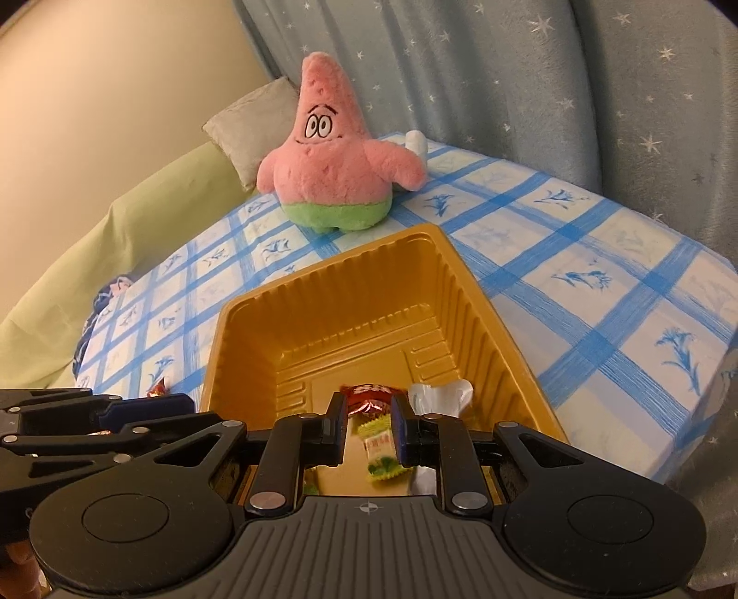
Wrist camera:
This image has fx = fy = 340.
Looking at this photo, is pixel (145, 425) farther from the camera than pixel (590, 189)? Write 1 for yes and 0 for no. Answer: 0
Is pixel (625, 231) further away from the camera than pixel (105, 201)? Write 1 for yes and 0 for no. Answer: 0
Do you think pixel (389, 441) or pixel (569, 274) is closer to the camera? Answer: pixel (389, 441)
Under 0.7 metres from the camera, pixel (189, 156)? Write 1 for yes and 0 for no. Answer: 0
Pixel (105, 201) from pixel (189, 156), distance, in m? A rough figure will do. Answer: 0.50
